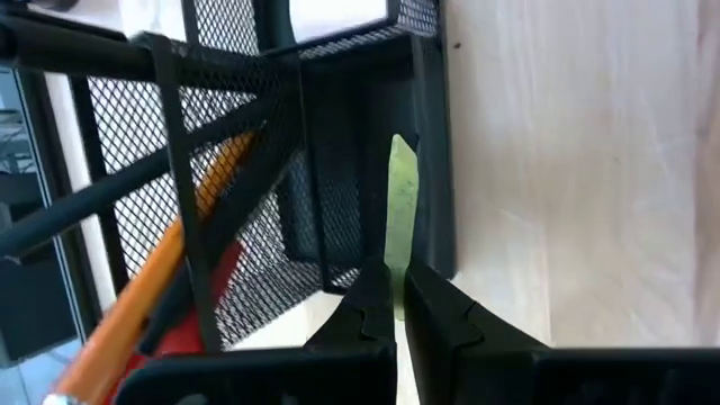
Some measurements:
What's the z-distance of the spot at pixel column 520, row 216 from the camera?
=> Roughly 153 millimeters
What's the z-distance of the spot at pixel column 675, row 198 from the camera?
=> Roughly 124 millimeters
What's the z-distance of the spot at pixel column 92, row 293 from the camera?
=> Roughly 391 millimeters
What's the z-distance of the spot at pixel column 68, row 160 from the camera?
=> Roughly 372 millimeters
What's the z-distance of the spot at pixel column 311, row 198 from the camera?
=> Roughly 198 millimeters
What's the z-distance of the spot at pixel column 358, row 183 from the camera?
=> Roughly 189 millimeters
